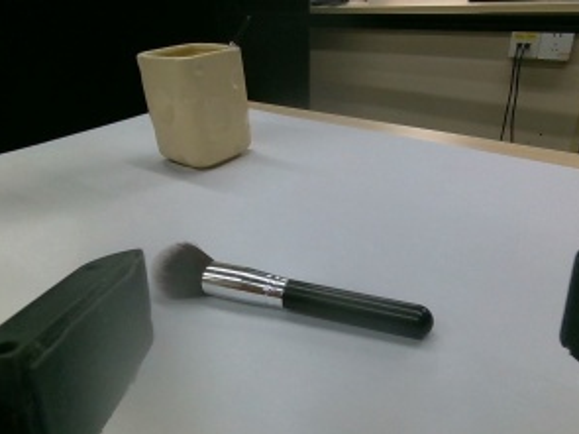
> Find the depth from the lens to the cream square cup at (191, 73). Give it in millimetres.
I'd estimate 385 millimetres.
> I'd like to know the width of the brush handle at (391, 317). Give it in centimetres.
Close to 1.6 centimetres.
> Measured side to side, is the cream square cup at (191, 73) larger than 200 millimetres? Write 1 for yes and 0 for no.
0
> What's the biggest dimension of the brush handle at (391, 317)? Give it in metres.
My estimate is 0.080 metres.
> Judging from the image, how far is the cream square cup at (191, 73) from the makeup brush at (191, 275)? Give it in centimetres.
Somewhere around 22.1 centimetres.
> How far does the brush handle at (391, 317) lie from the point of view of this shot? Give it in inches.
The depth is 8.6 inches.
